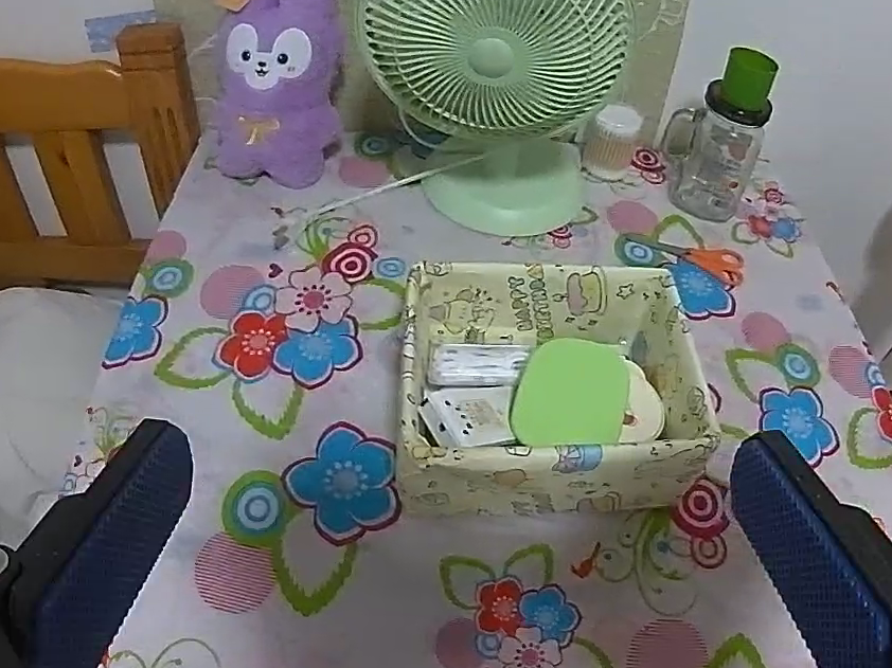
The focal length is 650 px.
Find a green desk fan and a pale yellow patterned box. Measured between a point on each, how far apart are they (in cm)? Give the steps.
Green desk fan: pixel (493, 17), depth ≈ 44.3 cm
Pale yellow patterned box: pixel (529, 304), depth ≈ 48.4 cm
Gap across the image ≈ 20.8 cm
Depth gap = 48.4 - 44.3 = 4.1 cm
Straight-line distance = sqrt(gap across the image^2 + depth gap^2) = sqrt(20.8^2 + 4.1^2) = 21.2 cm
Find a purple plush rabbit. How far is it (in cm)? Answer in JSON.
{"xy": [281, 46], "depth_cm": 60.3}
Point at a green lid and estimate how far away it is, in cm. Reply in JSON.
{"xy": [746, 79], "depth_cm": 57.3}
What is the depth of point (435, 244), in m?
0.623
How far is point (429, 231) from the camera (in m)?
0.637
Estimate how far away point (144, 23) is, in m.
0.634
